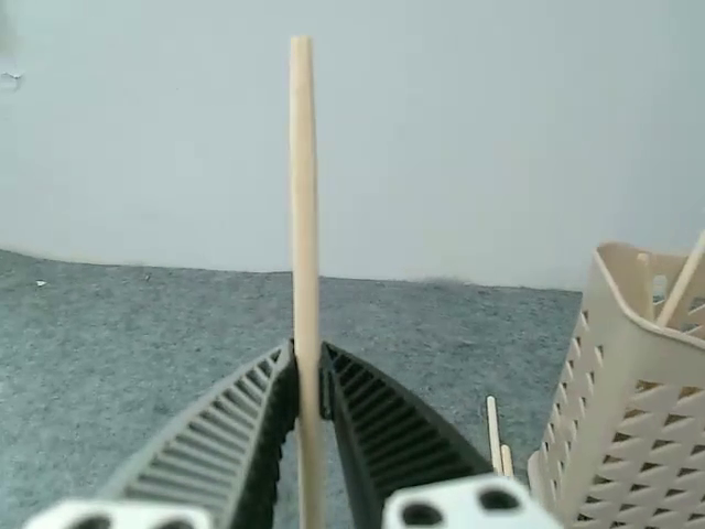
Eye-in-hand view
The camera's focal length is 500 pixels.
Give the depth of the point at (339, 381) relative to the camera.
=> I'd estimate 11.3 cm.
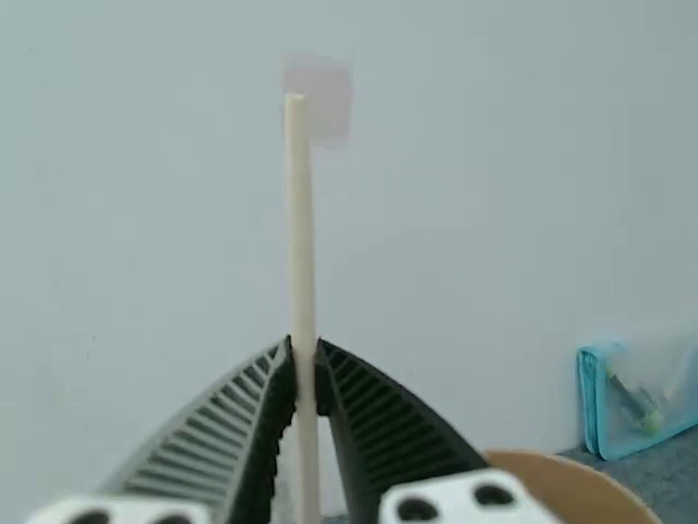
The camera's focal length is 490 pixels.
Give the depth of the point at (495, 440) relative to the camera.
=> I'd estimate 50.0 cm.
